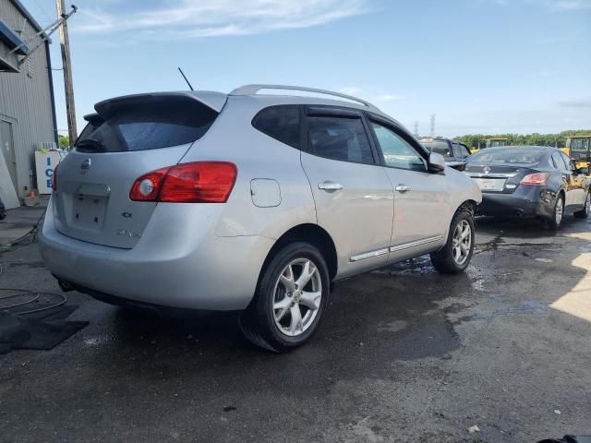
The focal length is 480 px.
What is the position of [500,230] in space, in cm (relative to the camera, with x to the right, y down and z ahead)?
(377, 16, 886)

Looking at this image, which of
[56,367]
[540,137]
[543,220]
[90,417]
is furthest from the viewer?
[540,137]

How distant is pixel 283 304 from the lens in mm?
3291

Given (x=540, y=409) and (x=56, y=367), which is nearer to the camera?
(x=540, y=409)

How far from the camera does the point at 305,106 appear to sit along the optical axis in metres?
3.62

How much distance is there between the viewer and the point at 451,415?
2596 mm

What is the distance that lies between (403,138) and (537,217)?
4.73 meters

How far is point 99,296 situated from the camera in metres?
3.04

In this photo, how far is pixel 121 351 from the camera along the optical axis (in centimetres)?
339

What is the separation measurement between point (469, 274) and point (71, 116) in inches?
601

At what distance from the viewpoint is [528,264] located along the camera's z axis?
20.2 ft

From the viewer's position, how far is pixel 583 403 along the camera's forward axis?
273 cm

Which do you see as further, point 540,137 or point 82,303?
point 540,137

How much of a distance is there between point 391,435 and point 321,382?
62cm

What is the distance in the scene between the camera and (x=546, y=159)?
28.2 ft

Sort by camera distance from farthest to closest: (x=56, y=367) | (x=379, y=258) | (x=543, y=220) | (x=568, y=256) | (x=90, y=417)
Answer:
1. (x=543, y=220)
2. (x=568, y=256)
3. (x=379, y=258)
4. (x=56, y=367)
5. (x=90, y=417)

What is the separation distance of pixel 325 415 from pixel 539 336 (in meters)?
2.08

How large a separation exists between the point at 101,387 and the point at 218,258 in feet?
3.49

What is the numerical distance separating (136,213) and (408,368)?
1.98 m

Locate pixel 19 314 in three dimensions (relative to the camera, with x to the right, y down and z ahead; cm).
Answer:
(-231, 78, 404)

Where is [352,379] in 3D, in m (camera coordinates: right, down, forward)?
(0.35, 0.98, 2.99)

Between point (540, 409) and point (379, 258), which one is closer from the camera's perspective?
point (540, 409)

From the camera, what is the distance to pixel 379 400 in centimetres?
276
